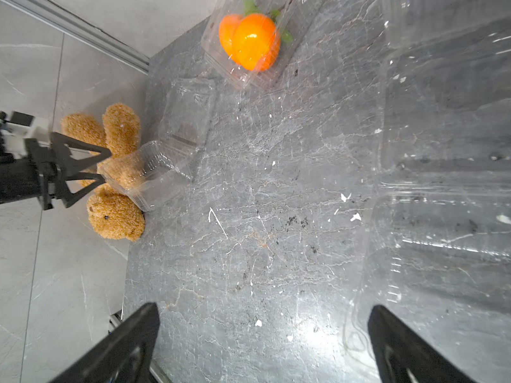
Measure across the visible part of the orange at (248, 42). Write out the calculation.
True size: about 6.2 cm
Edges: (232, 42), (279, 42)
Size in the image = 279 - 232 = 47 px
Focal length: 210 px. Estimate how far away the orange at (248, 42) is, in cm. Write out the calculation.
Depth = focal length * true size / size in the image = 210 * 6.2 / 47 = 27.7 cm
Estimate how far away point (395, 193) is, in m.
0.22
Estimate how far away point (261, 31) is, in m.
0.26
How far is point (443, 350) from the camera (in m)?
0.18
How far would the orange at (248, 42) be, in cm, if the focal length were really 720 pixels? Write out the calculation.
Depth = focal length * true size / size in the image = 720 * 6.2 / 47 = 95.0 cm
